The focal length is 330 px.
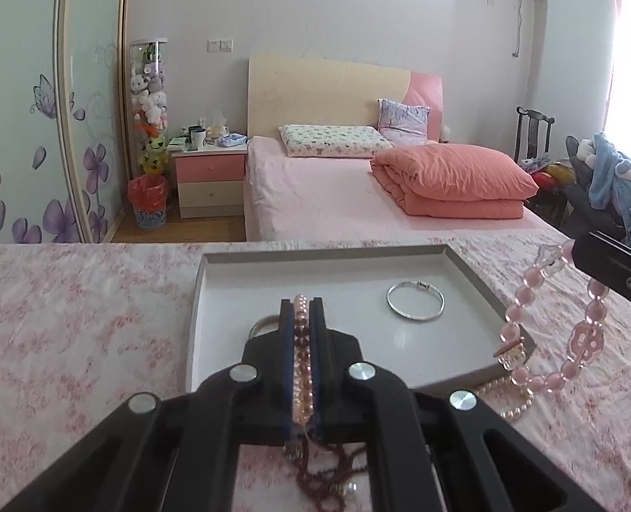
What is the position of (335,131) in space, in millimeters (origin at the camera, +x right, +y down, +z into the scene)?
(133, -781, 1961)

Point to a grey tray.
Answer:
[218, 260]

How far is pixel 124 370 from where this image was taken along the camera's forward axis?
248 millimetres

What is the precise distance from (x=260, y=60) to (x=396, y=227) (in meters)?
1.467

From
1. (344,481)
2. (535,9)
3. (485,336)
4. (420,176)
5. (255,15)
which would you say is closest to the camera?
(344,481)

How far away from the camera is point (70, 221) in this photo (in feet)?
4.019

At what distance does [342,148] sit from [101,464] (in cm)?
188.3

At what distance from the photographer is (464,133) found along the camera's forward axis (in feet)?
8.151

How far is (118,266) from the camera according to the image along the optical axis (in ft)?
1.228

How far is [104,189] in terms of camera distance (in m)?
1.595

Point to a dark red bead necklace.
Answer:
(324, 475)

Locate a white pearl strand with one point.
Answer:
(507, 396)

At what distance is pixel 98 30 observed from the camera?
116.4 centimetres

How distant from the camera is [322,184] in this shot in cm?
147.7

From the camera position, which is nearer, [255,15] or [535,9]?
[255,15]

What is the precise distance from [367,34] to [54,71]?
1.976 meters

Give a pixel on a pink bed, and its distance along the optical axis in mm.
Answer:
(328, 196), 1371 mm

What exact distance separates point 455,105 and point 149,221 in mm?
2478

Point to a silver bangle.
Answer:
(415, 301)

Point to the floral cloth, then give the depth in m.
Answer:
[36,334], 0.250 m

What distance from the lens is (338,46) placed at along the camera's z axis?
191.5cm

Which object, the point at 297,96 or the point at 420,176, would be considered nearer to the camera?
the point at 420,176

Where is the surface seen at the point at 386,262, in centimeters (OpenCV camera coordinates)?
(9.2, 0.9, 41.4)
